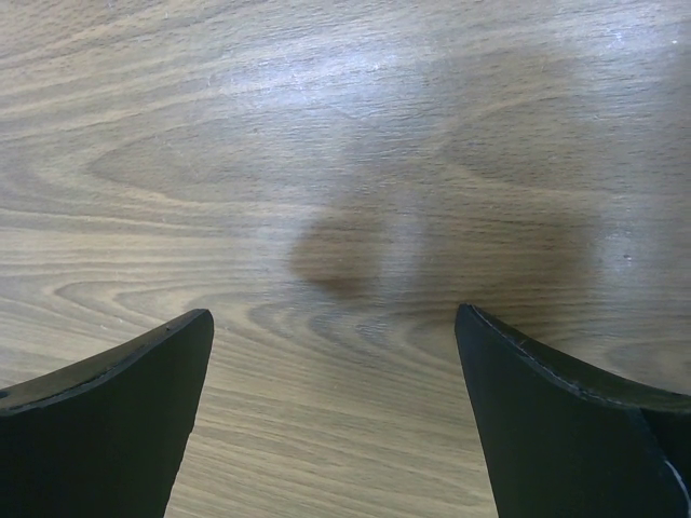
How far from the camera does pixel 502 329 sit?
0.116 meters

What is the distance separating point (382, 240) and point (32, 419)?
0.361ft

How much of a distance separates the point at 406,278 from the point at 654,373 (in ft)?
0.276

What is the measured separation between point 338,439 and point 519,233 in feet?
0.400

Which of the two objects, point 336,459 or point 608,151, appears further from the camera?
point 336,459

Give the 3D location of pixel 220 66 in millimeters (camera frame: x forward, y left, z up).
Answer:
(150, 45, 69)

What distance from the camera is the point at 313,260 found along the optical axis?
0.538 feet

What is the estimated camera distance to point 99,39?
0.537 feet

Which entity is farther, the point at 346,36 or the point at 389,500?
the point at 389,500

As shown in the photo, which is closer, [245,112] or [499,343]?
[499,343]

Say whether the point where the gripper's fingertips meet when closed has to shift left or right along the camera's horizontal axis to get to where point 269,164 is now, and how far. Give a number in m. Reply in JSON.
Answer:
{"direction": "left", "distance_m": 0.023}

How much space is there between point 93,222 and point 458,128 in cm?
17.1

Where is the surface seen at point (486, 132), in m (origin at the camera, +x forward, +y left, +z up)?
(0.127, -0.041, 0.039)

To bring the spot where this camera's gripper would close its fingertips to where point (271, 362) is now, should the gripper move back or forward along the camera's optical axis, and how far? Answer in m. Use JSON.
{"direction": "forward", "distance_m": 0.041}

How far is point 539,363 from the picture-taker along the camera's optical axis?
0.091m

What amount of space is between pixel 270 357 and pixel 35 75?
0.522 feet

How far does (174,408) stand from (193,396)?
0.045 feet

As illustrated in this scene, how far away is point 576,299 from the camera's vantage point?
0.441 feet

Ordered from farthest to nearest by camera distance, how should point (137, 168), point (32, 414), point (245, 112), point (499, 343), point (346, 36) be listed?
point (137, 168) → point (245, 112) → point (346, 36) → point (499, 343) → point (32, 414)

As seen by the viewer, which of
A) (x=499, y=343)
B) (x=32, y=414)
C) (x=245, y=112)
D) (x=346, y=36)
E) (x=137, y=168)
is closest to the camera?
(x=32, y=414)

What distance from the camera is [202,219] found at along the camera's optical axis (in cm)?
17.6

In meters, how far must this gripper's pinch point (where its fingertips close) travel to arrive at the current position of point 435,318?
0.037

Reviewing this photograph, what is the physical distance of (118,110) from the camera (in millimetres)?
172

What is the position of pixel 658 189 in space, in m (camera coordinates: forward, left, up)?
(0.116, -0.086, 0.020)

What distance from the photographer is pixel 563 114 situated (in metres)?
0.118

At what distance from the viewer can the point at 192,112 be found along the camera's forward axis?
0.527 ft

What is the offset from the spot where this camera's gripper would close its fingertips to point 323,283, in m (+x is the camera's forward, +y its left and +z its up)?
(0.017, 0.004, 0.011)
